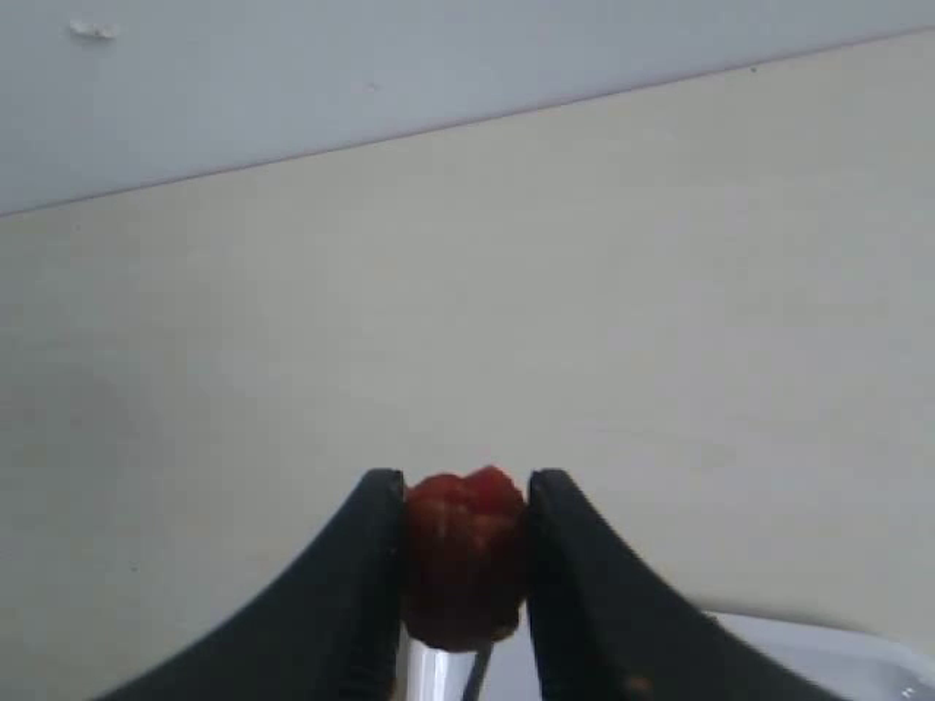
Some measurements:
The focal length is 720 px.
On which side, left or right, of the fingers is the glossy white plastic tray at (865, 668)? right
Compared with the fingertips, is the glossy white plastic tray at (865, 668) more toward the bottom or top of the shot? bottom
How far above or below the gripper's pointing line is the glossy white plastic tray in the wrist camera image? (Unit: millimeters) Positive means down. 110
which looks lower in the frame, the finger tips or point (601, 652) point (601, 652)
